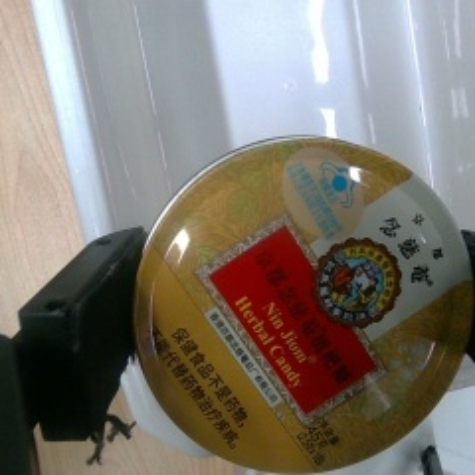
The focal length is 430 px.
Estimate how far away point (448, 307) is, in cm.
8.5
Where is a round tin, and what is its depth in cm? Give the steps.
Location: (305, 291)
Edges: (135, 303), (472, 303)
Size in the image = 472 − 135 = 337 px
Actual size ≈ 6.6 cm
Distance from the camera = focal length × actual size ÷ size in the image = 430 × 6.6 ÷ 337 = 8.4 cm
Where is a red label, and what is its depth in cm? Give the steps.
Location: (317, 357)
Edges: (247, 251), (341, 391)
Size in the image = √((341 − 247)² + (391 − 251)²) = 169 px
Actual size ≈ 3.3 cm
Distance from the camera = focal length × actual size ÷ size in the image = 430 × 3.3 ÷ 169 = 8.4 cm
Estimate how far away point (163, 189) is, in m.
0.232
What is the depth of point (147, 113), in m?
0.228
